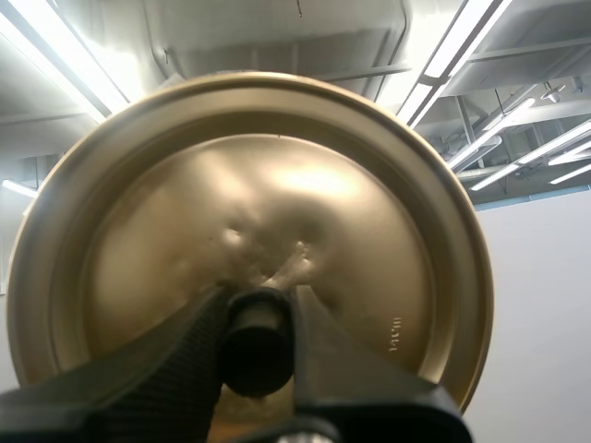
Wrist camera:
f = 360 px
Input: For this image, determine the depth of the spot at pixel column 418, row 88. Answer in meters.
Output: 2.24 meters.
Input: How far is it from the spot at pixel column 11, row 210 over to the spot at pixel column 418, row 88? Answer in meters.
Output: 3.27 meters.
Input: Range to the spot at pixel column 370, row 86? Answer in meters.
Output: 2.38 meters.
Input: Please tell me whether the spot at pixel column 290, row 68 or the spot at pixel column 11, row 210 is farther from the camera.
Output: The spot at pixel column 11, row 210.
Input: How do the spot at pixel column 536, row 159 and the spot at pixel column 107, row 54 compare, which is closer to the camera?
Output: The spot at pixel column 107, row 54.
Input: Estimate depth: the spot at pixel column 524, row 140. Answer in meters.
Output: 3.85 meters.
